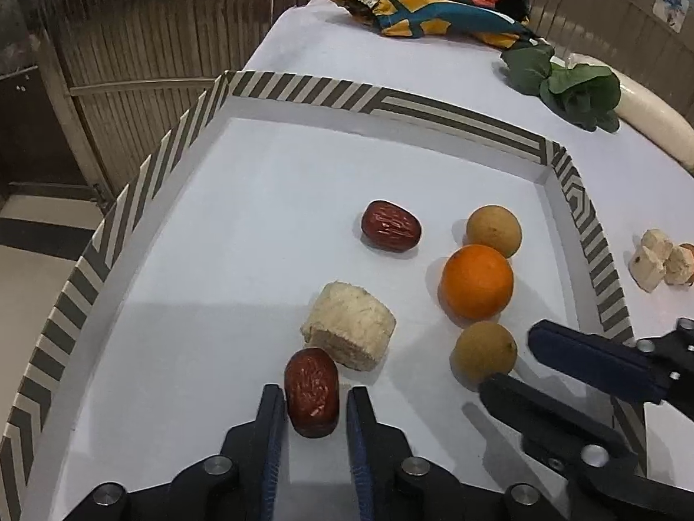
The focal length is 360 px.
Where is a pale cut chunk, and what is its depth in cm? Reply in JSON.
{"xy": [348, 323], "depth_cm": 11.5}
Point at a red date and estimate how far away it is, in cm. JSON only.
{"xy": [312, 392], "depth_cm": 11.6}
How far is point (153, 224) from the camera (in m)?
0.156
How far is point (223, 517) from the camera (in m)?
0.067
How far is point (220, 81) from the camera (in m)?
0.179
